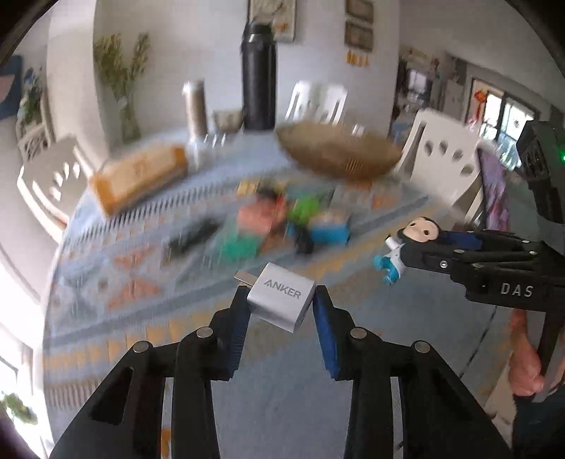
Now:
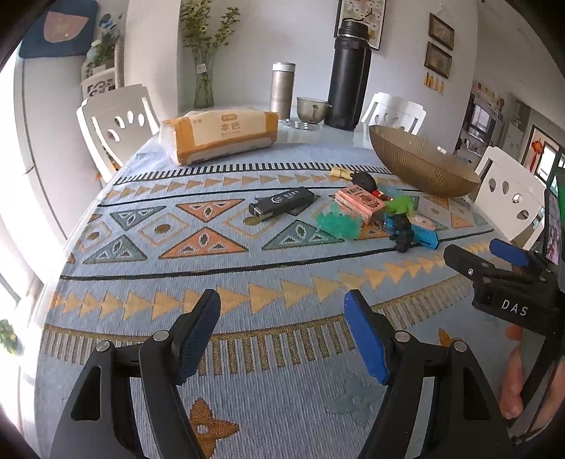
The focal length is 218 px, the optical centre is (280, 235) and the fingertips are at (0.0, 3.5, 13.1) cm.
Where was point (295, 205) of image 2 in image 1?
[203, 234]
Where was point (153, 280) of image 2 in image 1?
[104, 332]
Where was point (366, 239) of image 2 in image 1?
[270, 250]
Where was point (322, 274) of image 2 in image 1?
[225, 299]
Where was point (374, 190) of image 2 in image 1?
[278, 197]
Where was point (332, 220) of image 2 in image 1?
[231, 245]
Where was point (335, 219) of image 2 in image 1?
[234, 243]
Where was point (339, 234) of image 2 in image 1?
[237, 257]
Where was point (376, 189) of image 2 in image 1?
[282, 195]
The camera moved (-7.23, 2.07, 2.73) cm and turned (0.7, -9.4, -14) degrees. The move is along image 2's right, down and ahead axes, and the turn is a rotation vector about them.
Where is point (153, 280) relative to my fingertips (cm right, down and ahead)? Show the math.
In image 1: (104, 332)
Lens distortion: too large to triangulate
Depth by eye ≈ 16.3 cm
Right of the camera ≈ -11.0 cm
Down from the camera ≈ 3.9 cm
Offset = (right, down, depth) - fingertips = (-11.0, 3.9, 16.3) - (0.0, 3.5, 13.1) = (-11.0, 0.4, 3.2) cm
Is that point where the fingertips would close? no
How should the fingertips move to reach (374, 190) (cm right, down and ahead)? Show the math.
In image 1: (278, 197)
Lens distortion: too large to triangulate
Depth by eye ≈ 28.4 cm
Right of the camera ≈ 13.4 cm
Down from the camera ≈ -6.5 cm
Offset = (right, down, depth) - fingertips = (13.4, -6.5, 28.4) - (0.0, 3.5, 13.1) = (13.4, -10.0, 15.3) cm
Is that point where the fingertips would close? no
